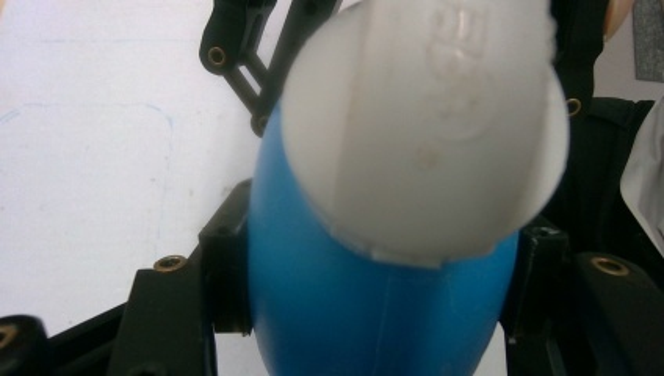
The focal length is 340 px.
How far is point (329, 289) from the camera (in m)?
0.07
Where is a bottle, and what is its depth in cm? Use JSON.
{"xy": [353, 298], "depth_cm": 6.8}
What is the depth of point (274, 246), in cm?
7.3
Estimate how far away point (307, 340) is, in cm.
7.4
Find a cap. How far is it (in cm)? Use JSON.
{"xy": [426, 118], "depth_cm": 5.6}
